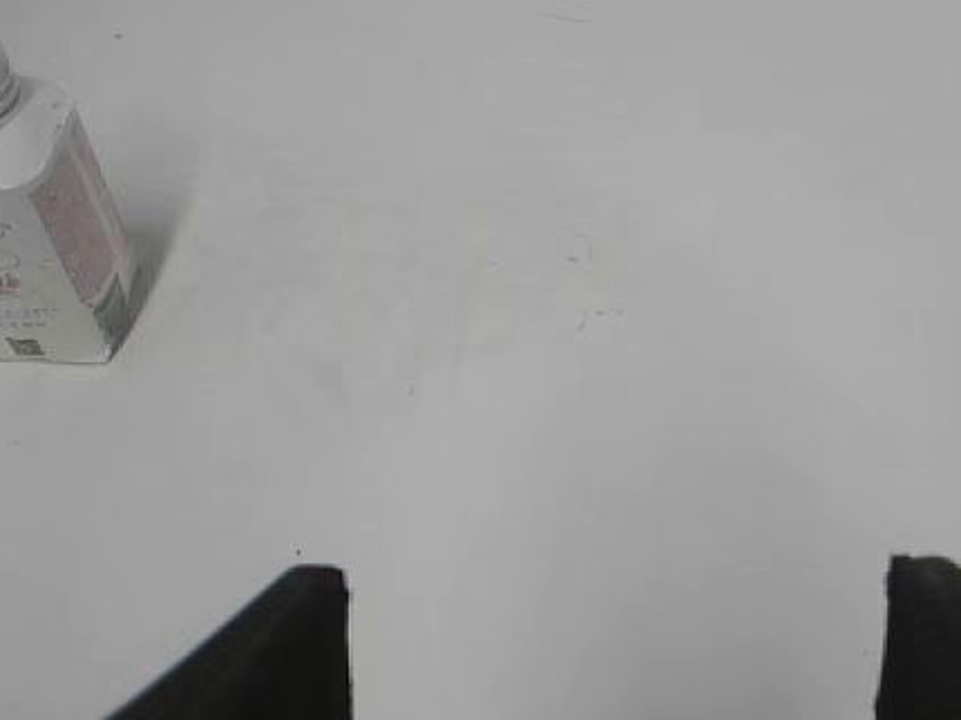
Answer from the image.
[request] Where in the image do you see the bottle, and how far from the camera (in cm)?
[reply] (12, 229), 37.0 cm
